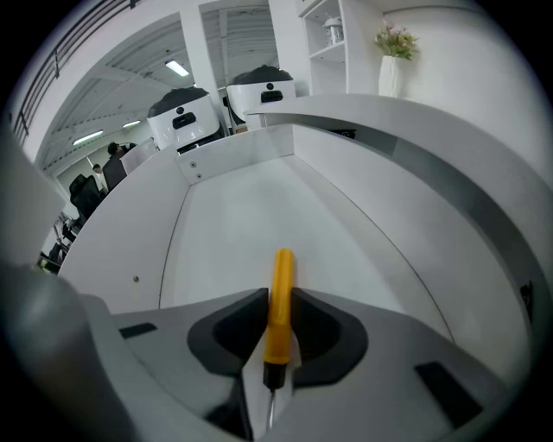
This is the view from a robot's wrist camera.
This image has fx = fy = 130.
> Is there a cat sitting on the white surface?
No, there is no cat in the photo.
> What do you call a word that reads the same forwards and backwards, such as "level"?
It is called a palindrome.
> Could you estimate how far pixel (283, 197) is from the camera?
20.6 cm.
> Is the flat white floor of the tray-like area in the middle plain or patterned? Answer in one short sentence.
It is plain white with no pattern.
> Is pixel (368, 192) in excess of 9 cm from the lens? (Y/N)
Y.
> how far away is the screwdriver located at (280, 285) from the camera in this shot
10.8 cm.
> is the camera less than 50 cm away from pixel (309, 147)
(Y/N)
Y.
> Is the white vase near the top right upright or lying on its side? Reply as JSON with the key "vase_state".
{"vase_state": "upright"}
